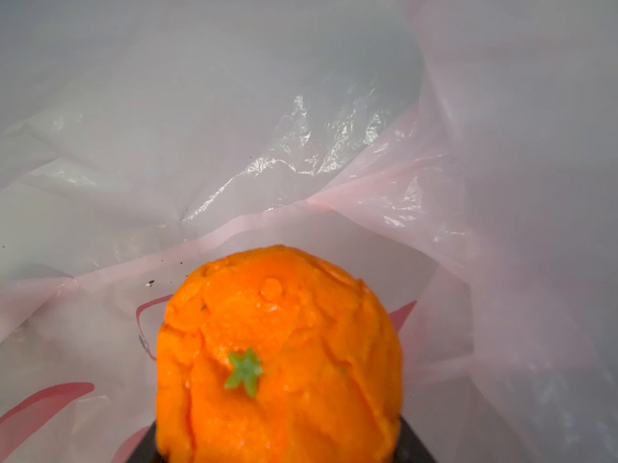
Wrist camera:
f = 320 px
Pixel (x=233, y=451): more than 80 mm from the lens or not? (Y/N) N
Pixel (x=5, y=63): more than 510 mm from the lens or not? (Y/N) N
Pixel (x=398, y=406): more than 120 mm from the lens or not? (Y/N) N
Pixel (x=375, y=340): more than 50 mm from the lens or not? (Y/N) Y
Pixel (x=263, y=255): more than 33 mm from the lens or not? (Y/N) Y
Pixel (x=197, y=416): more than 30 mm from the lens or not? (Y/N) Y
